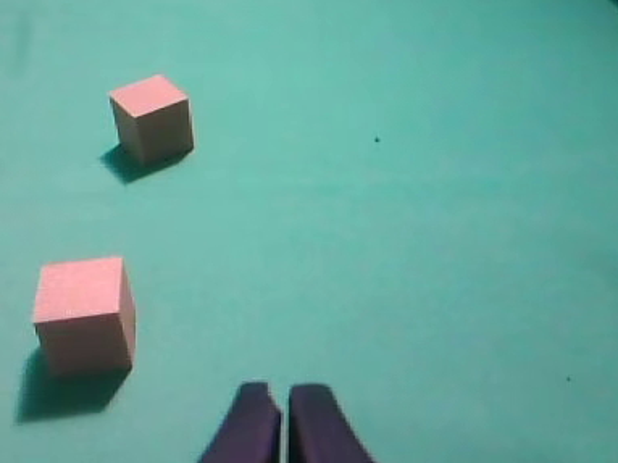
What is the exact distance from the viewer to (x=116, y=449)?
0.865 feet

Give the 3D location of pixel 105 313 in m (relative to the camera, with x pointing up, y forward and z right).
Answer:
(-0.028, 0.271, -0.070)

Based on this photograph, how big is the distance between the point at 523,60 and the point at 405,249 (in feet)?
0.594

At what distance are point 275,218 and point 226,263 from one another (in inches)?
1.37

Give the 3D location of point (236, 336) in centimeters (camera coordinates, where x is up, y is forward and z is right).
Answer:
(-4.0, 30.1, -2.8)

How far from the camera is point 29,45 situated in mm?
498

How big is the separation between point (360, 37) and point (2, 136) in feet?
0.719

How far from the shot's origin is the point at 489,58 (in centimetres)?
46.0

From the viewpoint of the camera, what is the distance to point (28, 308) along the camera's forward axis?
0.316 metres

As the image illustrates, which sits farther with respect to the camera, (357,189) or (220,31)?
(220,31)

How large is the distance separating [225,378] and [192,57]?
25.2cm

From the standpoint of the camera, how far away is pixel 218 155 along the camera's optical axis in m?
0.394

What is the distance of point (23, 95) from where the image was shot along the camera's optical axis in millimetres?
449

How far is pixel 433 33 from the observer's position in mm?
488

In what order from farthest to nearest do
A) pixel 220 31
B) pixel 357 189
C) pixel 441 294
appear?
pixel 220 31, pixel 357 189, pixel 441 294

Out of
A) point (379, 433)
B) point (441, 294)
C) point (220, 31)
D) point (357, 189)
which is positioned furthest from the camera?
point (220, 31)

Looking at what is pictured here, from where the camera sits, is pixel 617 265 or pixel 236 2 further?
pixel 236 2

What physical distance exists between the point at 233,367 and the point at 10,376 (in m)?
0.082

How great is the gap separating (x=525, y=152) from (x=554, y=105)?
48 mm

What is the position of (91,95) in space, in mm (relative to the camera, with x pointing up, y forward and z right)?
(77, 446, -124)

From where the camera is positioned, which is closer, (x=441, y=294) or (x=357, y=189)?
(x=441, y=294)

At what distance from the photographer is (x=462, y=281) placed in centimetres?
32.0

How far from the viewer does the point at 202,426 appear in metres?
0.270
